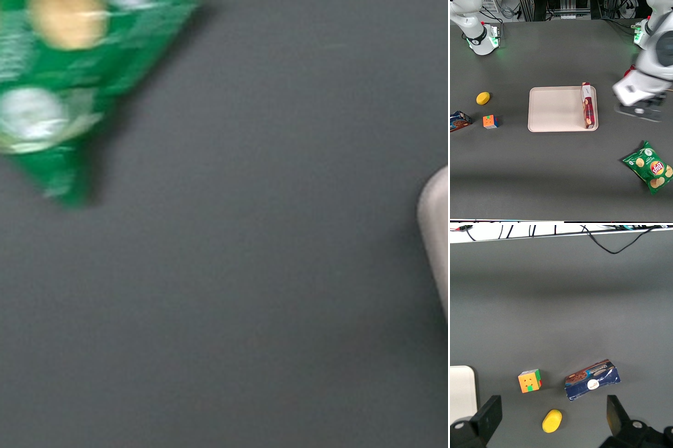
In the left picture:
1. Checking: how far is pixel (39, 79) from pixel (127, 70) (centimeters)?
approximately 5.9 cm
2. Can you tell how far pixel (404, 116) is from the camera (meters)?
approximately 0.492 m
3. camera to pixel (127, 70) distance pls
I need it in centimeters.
approximately 49.3 cm
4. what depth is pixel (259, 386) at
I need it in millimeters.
approximately 533 mm
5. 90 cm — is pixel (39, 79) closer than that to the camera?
yes
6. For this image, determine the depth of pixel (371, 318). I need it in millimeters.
approximately 516 mm
